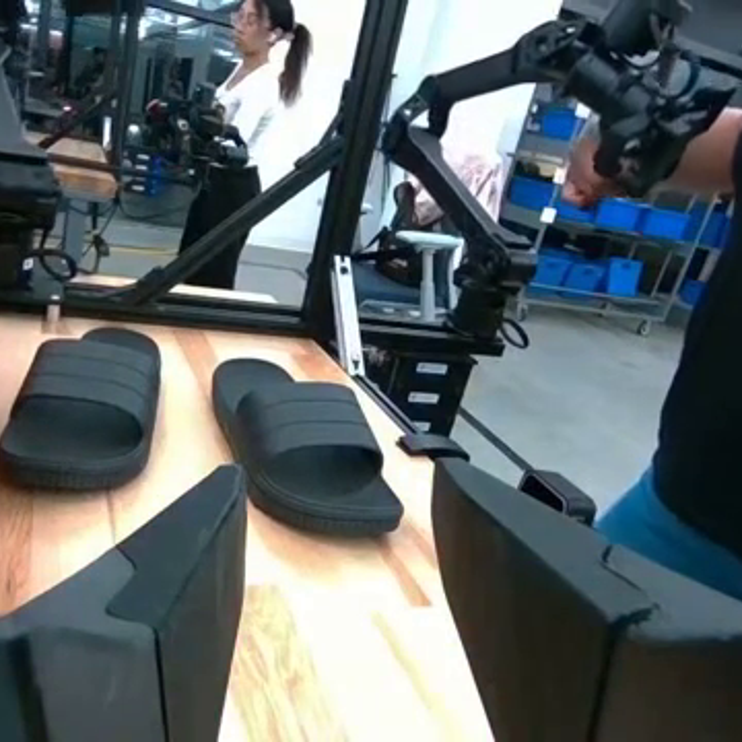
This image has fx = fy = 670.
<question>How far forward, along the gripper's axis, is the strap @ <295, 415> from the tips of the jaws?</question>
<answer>about 34.6 cm</answer>
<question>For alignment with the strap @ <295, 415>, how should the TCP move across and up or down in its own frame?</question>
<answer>0.4 cm to the left, 13.4 cm down</answer>
